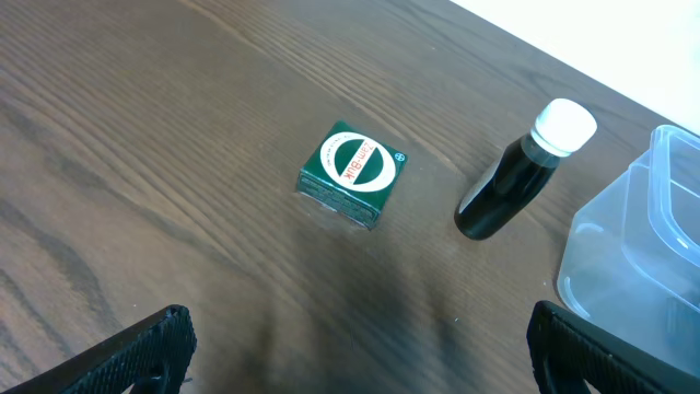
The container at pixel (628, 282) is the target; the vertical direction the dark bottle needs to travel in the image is down.
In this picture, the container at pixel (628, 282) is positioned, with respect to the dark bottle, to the right.
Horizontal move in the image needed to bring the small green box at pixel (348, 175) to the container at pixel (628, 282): right.
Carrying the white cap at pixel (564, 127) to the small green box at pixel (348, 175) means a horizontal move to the left in the frame.
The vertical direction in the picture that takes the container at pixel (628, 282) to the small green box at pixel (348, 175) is up.
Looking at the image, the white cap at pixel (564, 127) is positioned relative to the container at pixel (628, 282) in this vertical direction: up.
